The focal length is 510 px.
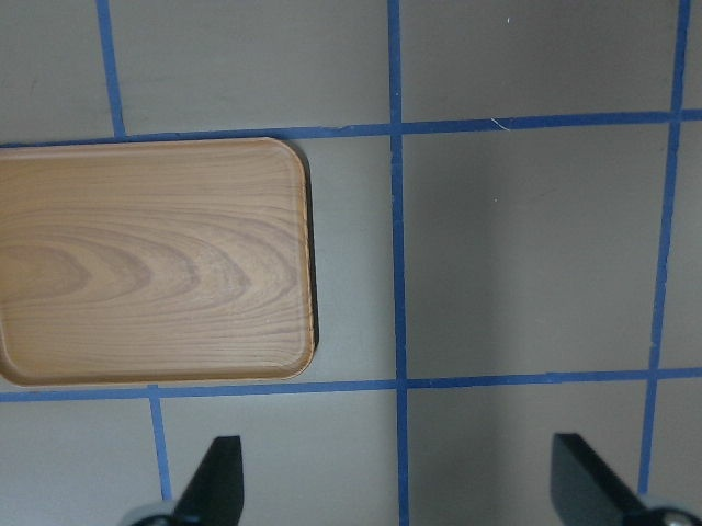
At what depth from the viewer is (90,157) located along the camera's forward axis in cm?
45.1

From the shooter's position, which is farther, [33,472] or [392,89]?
[33,472]

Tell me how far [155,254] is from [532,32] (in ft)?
1.261

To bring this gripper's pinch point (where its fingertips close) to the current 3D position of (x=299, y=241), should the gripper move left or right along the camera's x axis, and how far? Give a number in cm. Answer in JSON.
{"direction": "left", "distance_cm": 6.2}

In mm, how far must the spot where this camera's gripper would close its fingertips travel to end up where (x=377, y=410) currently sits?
352

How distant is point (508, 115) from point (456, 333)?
203 millimetres

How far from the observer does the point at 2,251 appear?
0.469 metres

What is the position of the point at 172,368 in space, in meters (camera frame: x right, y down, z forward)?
(-0.175, 0.101, 0.493)

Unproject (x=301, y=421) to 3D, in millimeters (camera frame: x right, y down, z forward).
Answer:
(-52, 155, 504)

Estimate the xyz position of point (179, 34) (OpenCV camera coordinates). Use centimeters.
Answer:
(-14.8, -19.6, 43.1)

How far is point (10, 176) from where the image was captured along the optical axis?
45.5 cm

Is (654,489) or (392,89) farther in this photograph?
(654,489)

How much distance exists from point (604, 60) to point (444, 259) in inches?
8.50

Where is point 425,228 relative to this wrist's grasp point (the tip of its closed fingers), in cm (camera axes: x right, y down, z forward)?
(5.2, -9.1, 30.3)

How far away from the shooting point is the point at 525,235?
0.463m

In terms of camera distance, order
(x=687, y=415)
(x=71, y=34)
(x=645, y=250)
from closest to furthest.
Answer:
(x=71, y=34) < (x=645, y=250) < (x=687, y=415)

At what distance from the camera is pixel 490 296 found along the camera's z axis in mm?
476

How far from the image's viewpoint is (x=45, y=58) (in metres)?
0.436

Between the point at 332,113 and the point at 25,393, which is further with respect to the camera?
the point at 25,393

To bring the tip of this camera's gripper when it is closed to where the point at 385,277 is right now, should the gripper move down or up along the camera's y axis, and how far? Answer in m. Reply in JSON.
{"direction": "up", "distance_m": 0.045}

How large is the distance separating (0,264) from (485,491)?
52.0 cm

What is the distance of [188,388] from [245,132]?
252 millimetres

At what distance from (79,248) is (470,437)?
41.5cm

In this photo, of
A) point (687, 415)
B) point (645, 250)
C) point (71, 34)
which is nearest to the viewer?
point (71, 34)

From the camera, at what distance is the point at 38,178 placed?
1.494 ft

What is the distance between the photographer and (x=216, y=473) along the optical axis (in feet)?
0.406

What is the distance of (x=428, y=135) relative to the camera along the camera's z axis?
1.463 feet
